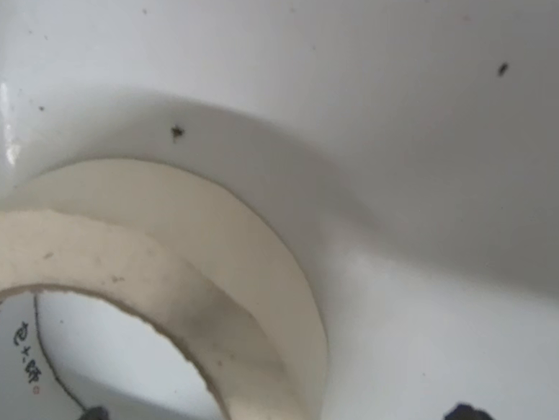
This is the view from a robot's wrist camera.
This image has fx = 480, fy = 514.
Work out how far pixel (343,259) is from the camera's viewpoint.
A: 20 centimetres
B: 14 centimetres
B
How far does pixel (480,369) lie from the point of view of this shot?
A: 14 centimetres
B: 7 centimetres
A
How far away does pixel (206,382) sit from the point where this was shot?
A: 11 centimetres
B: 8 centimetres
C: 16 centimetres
A
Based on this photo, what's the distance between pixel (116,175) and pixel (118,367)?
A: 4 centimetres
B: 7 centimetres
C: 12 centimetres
B
